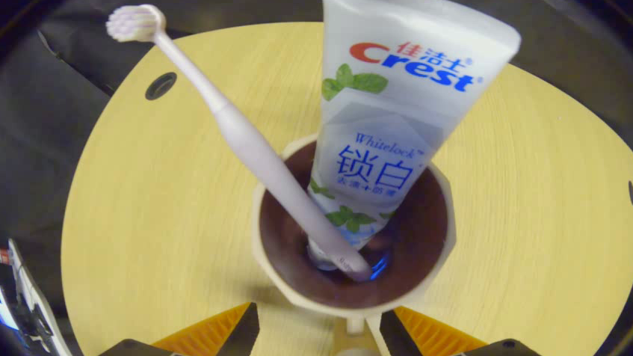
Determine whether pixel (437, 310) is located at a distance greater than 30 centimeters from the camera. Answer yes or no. No
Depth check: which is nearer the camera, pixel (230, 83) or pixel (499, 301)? Pixel (499, 301)
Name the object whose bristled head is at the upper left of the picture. A white toothbrush
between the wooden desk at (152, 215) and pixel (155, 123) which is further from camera Pixel (155, 123)
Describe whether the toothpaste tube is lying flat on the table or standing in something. The toothpaste tube is standing at a tilt inside a cup.
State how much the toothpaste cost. Can't tell from the photo
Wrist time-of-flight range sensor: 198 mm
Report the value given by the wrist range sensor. The wrist range sensor reads 198 mm.
